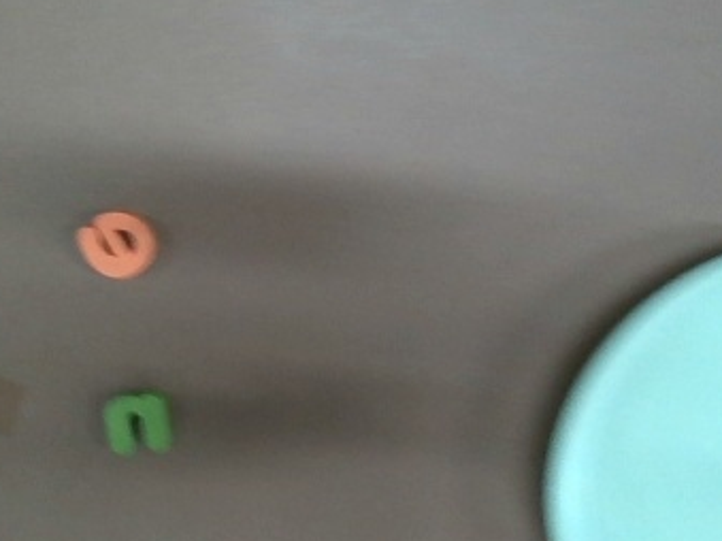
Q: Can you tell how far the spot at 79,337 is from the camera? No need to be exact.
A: About 32 centimetres
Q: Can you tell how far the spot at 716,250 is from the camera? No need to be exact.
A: About 33 centimetres
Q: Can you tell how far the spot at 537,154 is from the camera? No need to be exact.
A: About 32 centimetres
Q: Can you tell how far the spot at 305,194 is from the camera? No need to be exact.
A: About 32 centimetres
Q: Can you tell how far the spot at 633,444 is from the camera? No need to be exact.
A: About 34 centimetres
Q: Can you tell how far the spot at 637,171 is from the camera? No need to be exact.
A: About 32 centimetres
